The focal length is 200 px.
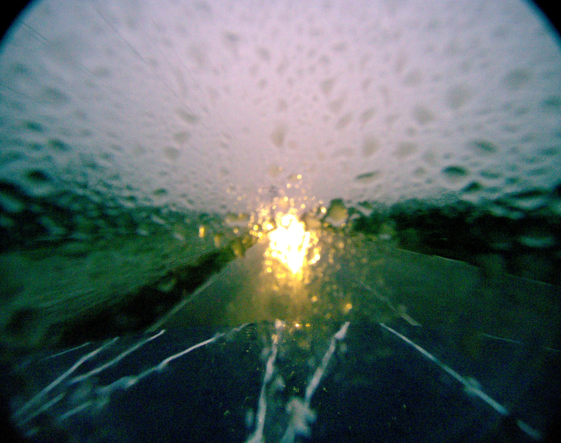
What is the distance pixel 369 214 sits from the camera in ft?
163

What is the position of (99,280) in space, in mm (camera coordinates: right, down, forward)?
(-15558, 4799, 16813)

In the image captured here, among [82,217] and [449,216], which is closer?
[449,216]

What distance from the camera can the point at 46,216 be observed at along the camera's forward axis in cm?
4026

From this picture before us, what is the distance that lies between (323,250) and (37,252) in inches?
1845

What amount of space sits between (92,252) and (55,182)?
34.8m

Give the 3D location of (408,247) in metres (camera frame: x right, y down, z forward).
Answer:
(7.16, 1.33, 11.08)

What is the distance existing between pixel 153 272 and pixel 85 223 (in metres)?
55.5

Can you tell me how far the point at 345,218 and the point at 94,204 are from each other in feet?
227

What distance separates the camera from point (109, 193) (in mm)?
58948

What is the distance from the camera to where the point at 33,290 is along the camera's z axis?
46.8ft

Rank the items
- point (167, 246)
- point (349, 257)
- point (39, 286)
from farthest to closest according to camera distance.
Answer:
point (167, 246) → point (39, 286) → point (349, 257)

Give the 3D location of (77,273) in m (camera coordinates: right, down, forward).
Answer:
(-19.80, 4.78, 19.08)

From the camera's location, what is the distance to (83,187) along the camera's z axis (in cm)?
5175

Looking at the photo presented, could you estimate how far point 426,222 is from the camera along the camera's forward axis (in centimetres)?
2379

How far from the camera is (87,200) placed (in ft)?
179

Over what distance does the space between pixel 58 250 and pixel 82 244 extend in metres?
10.1

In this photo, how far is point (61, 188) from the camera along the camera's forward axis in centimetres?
5370

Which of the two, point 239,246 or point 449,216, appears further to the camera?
point 449,216

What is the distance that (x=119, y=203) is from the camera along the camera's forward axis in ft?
201

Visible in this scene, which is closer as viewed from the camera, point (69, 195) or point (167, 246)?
point (167, 246)

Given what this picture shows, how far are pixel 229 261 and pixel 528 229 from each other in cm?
1984

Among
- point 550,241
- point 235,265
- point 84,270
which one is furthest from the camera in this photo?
point 84,270
